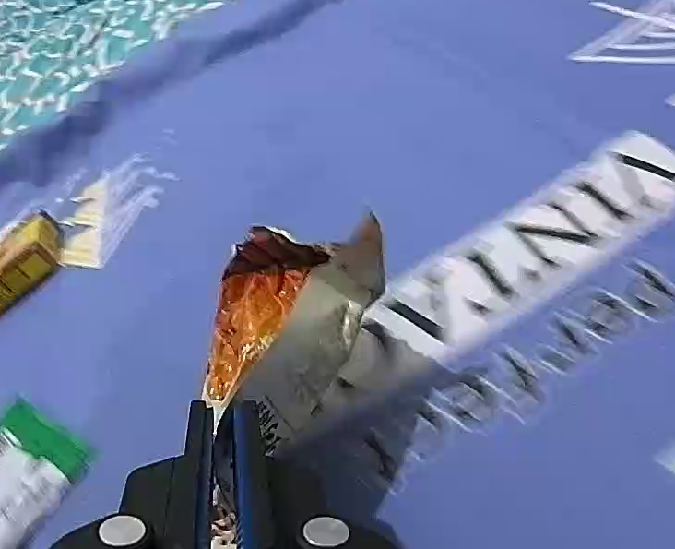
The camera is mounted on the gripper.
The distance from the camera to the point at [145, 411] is 208 mm.
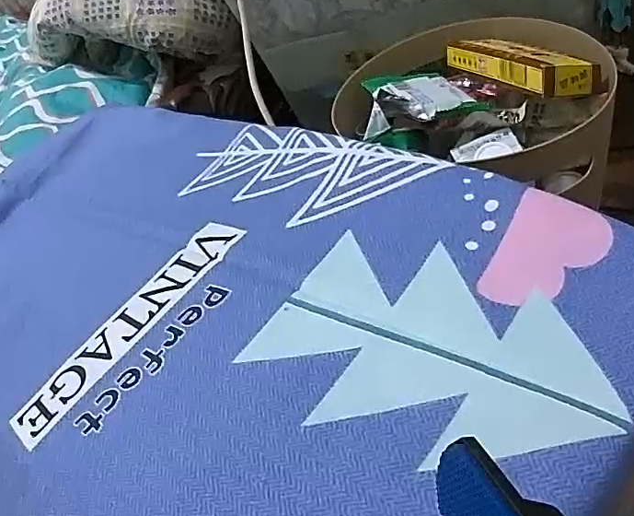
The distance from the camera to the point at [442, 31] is 467 mm.
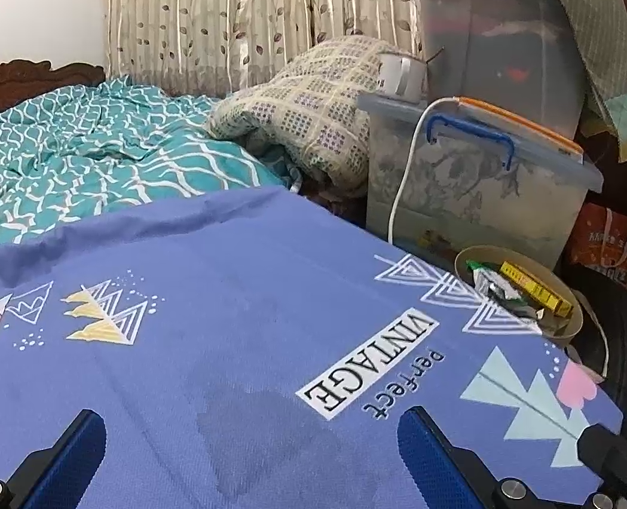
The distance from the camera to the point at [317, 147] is 710 mm.
